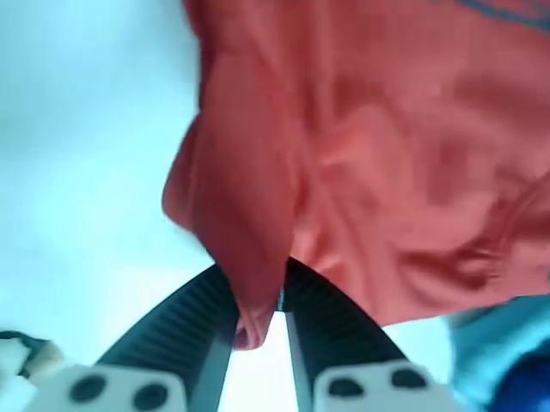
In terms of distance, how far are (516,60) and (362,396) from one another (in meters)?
0.130

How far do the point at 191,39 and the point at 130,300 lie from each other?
11.9cm

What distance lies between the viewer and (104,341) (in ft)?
0.627

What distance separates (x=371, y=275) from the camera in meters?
0.168

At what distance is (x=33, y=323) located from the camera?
0.186 m

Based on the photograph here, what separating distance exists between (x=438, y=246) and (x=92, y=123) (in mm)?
148

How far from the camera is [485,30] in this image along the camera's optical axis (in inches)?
5.30

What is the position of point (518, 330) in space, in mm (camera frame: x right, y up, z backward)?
(101, -54, -167)

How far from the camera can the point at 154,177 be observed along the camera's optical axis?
0.157 m

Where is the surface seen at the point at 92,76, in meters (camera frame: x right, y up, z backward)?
(-0.069, 0.047, -0.141)

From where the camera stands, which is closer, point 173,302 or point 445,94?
point 173,302

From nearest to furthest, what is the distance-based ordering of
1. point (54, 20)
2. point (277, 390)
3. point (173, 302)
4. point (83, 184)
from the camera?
point (173, 302) → point (54, 20) → point (83, 184) → point (277, 390)

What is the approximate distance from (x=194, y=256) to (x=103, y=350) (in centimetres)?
7.4

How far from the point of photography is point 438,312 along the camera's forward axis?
17.3 cm

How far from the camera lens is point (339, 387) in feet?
0.245

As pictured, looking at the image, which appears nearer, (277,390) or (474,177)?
(474,177)

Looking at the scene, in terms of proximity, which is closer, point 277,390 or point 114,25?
point 114,25

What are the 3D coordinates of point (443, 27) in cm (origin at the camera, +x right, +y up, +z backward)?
(5.5, 6.1, -13.3)

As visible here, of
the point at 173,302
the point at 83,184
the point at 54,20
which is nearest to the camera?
the point at 173,302

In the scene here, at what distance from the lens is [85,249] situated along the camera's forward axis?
171mm

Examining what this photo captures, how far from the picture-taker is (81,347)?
0.631 ft

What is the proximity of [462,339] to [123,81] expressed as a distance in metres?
0.183

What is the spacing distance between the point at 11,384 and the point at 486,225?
0.741 feet
